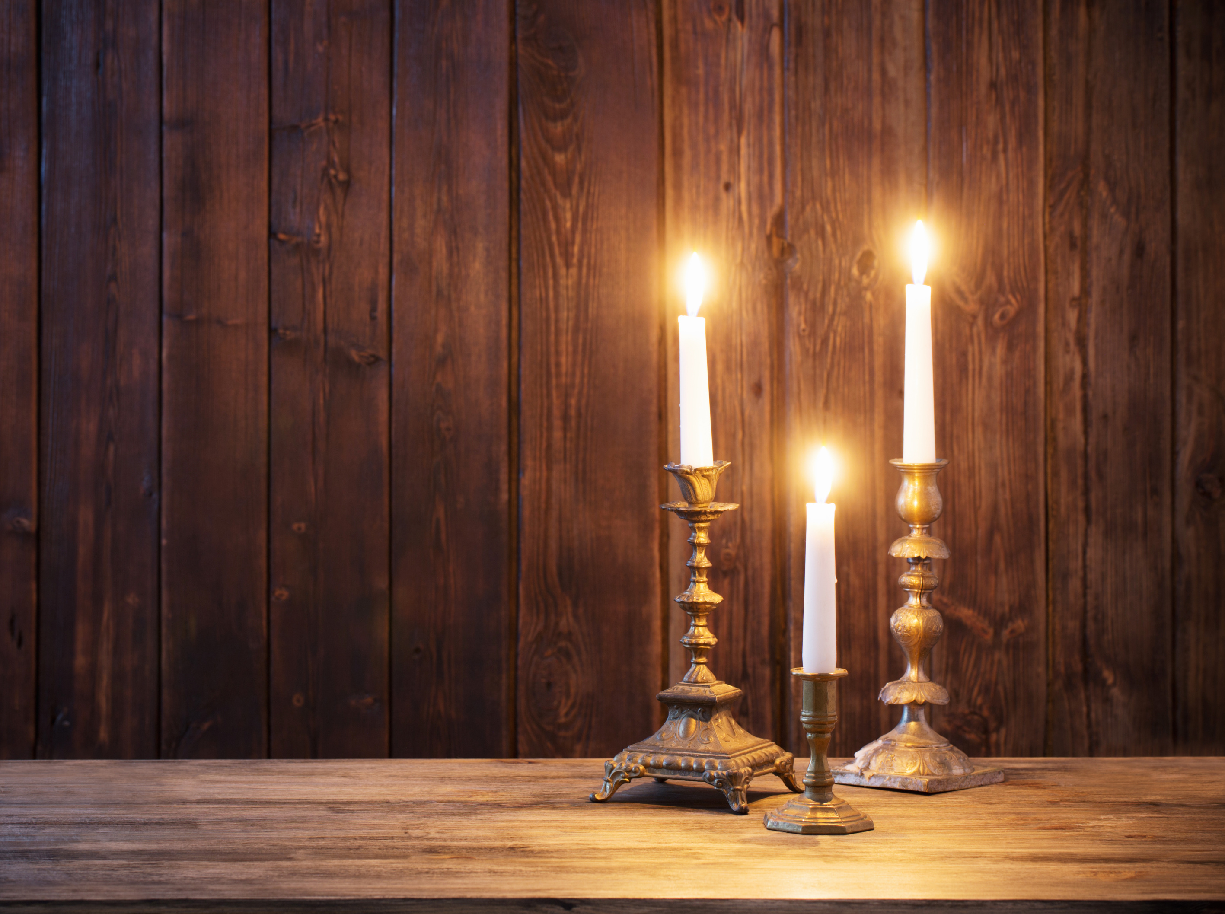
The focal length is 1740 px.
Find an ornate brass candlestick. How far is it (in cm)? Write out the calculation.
Location: (698, 691)
Endpoints: (698, 468), (733, 811)
Size in pixels = √((733 − 698)² + (811 − 468)²) = 345 px
Physical size ≈ 24.6 cm
Depth = focal length × physical size / size in pixels = 1740 × 24.6 / 345 = 124.1 cm
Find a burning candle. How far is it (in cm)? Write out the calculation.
Location: (919, 361)
Endpoints: (919, 222), (919, 462)
Size in pixels = 462 − 222 = 240 px
Physical size ≈ 17.8 cm
Depth = focal length × physical size / size in pixels = 1740 × 17.8 / 240 = 129.1 cm
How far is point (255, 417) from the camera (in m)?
1.54
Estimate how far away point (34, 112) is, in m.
1.54
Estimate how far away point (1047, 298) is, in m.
1.54
